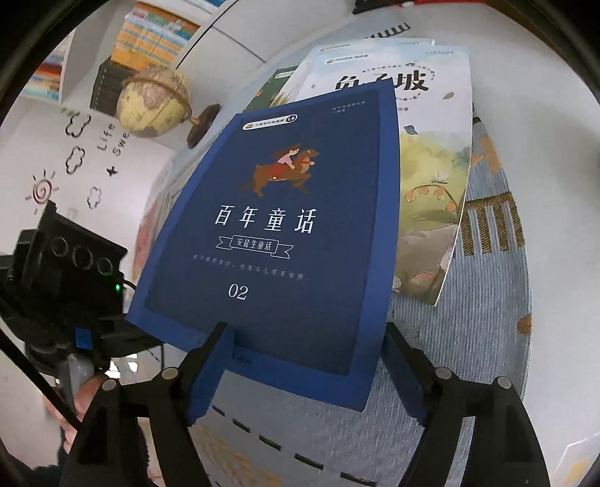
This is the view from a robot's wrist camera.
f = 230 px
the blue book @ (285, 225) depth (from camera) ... 13.3 cm.
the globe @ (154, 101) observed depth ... 31.1 cm.
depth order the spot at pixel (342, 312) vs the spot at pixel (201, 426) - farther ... The spot at pixel (201, 426).
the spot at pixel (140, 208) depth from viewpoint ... 146.6 cm.
